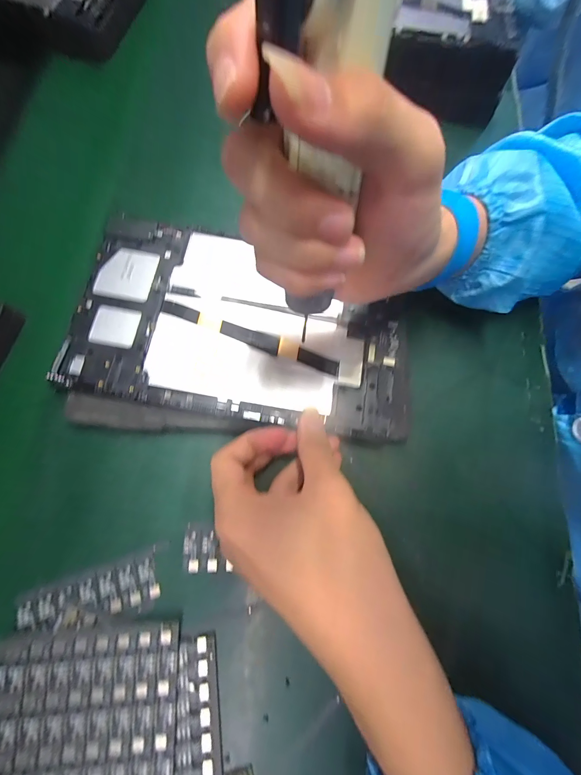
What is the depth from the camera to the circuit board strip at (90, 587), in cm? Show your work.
Opposite edges: (14, 628), (157, 576)
Physical size across the view ~ 9.7 cm
Size in the image = sqrt((157 - 14)**2 + (628 - 576)**2) = 152 px
Focal length ~ 320 px
Depth = focal length * physical size / size in the image = 320 * 9.7 / 152 = 20.4 cm
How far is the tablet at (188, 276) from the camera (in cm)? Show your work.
Opposite edges: (47, 373), (409, 401)
Physical size across the view ~ 28.0 cm
Size in the image = sqrt((409 - 47)**2 + (401 - 373)**2) = 363 px
Depth = focal length * physical size / size in the image = 320 * 28.0 / 363 = 24.7 cm
